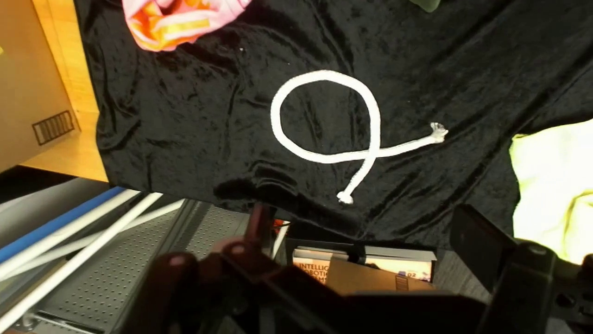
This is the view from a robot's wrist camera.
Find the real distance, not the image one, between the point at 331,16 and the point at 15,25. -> about 18.9 in
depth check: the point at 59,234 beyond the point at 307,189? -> yes
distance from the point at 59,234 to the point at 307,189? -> about 31.8 in
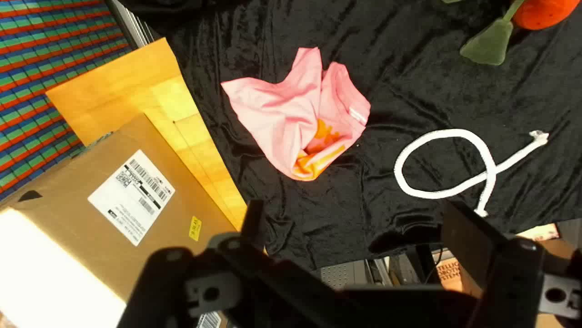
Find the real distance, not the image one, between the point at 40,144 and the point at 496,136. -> about 42.0 in
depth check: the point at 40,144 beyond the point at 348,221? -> yes
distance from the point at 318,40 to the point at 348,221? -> about 15.2 in
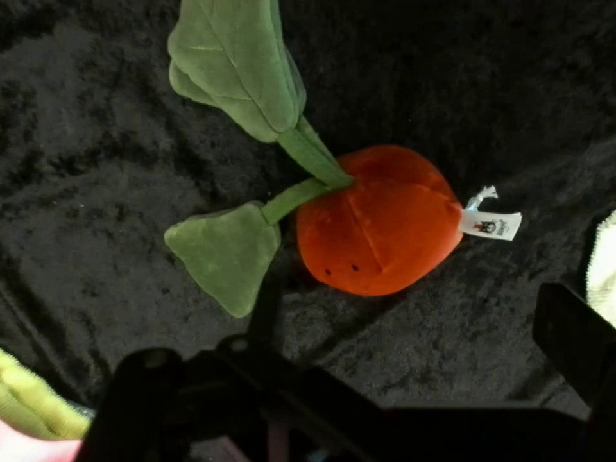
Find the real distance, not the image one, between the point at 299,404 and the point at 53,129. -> about 9.5 in
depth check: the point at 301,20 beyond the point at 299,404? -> yes
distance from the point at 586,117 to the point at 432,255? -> about 5.6 in
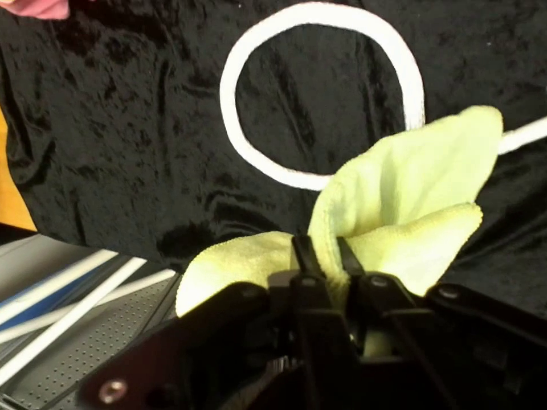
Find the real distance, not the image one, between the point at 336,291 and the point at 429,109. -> about 8.6 in
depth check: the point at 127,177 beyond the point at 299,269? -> yes
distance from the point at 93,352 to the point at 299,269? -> about 45.3 in
